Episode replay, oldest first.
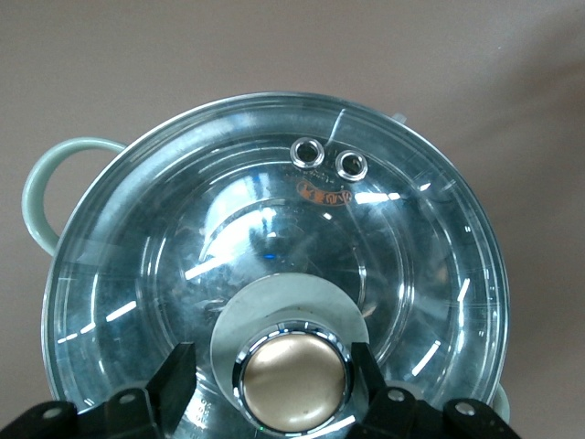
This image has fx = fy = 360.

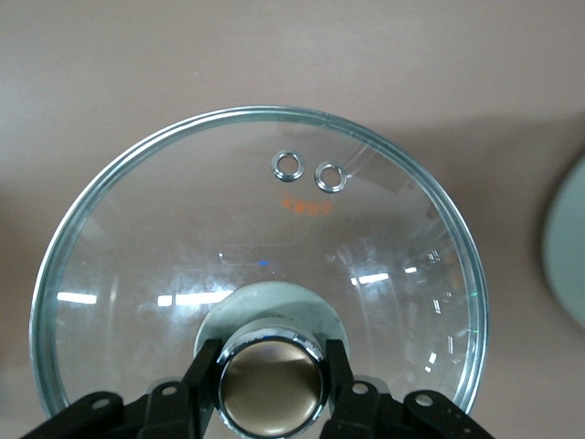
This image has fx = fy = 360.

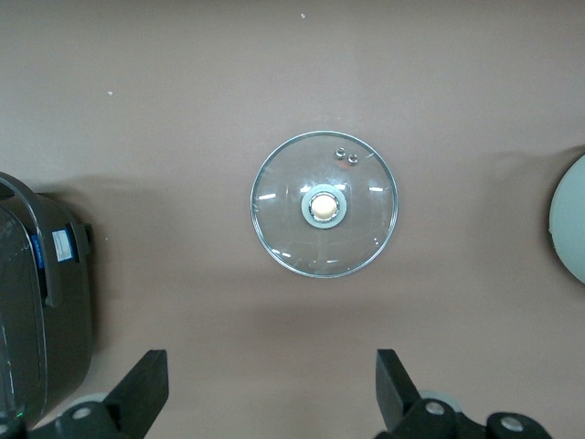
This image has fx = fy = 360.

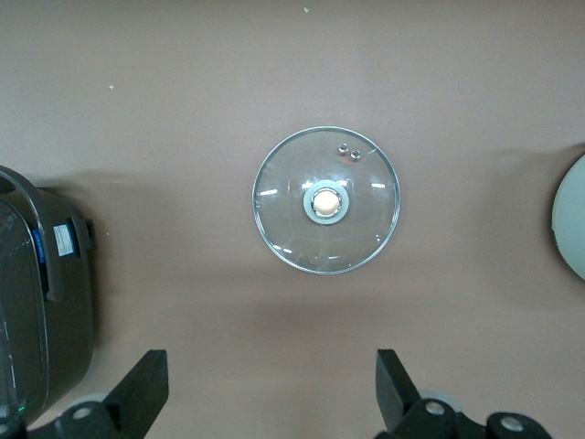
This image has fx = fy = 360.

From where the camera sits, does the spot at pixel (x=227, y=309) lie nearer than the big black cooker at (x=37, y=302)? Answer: No
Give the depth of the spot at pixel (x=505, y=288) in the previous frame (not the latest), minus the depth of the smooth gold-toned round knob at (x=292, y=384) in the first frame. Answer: 45.2 cm
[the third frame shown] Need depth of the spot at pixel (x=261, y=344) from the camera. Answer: 61.1 cm
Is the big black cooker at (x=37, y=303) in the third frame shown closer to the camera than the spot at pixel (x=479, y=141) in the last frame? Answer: Yes
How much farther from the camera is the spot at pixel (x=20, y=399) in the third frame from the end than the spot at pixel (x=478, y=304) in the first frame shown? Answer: 37.0 cm
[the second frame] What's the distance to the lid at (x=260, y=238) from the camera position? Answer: 20.0 cm
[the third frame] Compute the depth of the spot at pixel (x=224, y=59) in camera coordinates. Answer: 56.7 cm
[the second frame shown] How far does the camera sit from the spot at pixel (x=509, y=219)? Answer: 34.4 cm
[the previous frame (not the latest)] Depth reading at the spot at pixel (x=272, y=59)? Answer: 56.3 cm
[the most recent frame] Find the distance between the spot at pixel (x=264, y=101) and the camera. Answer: 56.7 cm
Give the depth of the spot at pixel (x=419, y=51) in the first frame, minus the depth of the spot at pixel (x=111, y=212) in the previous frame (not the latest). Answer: -28.4 cm
